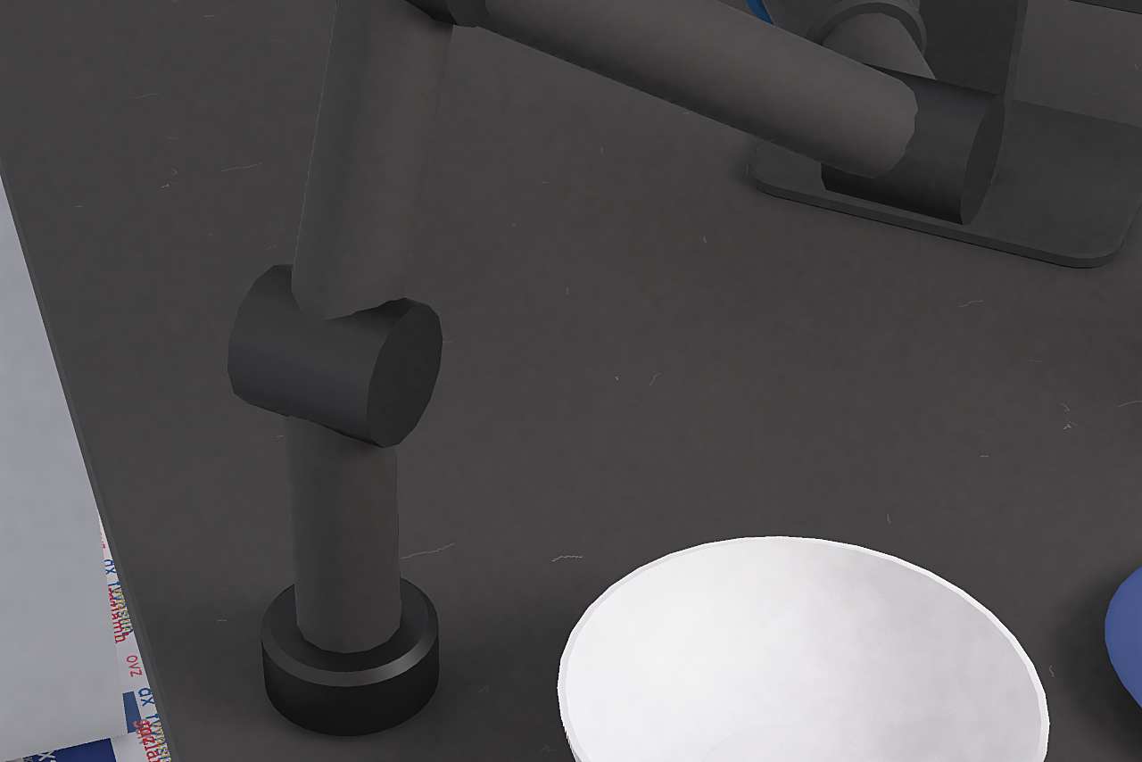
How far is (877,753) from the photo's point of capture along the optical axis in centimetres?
84.1

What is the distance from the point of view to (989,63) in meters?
1.174

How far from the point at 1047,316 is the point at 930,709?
0.340m

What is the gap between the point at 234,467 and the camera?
99.4 cm

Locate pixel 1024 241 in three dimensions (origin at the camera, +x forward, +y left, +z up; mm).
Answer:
(1163, -252, 77)

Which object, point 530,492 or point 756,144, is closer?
point 530,492

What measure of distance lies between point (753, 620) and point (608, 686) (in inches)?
2.99

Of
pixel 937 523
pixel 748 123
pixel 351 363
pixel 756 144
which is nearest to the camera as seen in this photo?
pixel 351 363

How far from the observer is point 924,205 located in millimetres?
850

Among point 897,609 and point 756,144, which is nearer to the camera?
point 897,609

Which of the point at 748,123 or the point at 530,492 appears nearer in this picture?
the point at 748,123

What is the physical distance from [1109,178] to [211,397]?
541 mm

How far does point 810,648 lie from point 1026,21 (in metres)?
0.688

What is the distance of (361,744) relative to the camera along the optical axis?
33.26 inches

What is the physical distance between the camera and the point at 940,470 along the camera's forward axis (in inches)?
39.54

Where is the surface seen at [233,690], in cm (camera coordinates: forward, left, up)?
(86.9, 14.0, -12.8)

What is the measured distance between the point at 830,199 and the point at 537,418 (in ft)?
0.870

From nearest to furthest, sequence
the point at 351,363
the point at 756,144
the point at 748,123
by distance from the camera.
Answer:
the point at 351,363
the point at 748,123
the point at 756,144

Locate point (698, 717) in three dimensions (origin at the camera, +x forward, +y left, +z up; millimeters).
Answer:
(853, -52, -137)

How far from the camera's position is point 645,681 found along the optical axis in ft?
2.784

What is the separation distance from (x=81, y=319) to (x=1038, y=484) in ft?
1.620

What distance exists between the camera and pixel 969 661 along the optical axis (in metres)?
0.839

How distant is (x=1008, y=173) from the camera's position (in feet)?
4.023
